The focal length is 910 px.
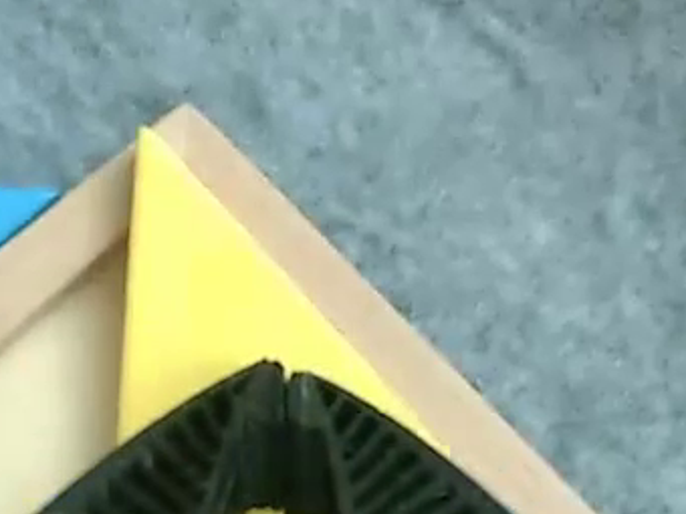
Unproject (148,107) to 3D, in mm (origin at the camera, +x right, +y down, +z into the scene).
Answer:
(-31, -24, 145)

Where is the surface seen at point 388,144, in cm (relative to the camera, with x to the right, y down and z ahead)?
(0.8, -1.9, 15.1)

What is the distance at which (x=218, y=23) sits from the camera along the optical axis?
5.93 inches

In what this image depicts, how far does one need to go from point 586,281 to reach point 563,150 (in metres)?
0.02

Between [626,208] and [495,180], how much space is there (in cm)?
2.3

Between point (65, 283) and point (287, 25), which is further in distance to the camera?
point (287, 25)

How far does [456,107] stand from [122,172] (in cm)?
5.8

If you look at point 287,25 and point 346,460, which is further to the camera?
point 287,25

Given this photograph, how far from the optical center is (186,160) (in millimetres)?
135

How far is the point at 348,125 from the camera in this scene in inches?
5.91

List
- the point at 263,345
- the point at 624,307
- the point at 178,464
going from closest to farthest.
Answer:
the point at 178,464 < the point at 263,345 < the point at 624,307

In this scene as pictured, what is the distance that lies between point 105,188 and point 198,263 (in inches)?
0.71

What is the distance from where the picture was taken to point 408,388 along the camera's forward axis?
0.13 metres

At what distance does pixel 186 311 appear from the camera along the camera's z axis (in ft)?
0.41

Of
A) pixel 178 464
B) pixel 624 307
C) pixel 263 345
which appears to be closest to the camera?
pixel 178 464

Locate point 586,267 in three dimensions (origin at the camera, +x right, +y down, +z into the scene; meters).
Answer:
(0.040, 0.002, 0.151)

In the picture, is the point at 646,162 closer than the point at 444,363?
No

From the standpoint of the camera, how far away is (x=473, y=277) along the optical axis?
0.15m

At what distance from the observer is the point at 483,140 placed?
15.4 cm

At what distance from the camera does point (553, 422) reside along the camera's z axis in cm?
14.4

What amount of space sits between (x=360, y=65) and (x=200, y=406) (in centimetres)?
6.9

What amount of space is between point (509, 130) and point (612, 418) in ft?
0.17

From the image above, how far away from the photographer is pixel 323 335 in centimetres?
13.2
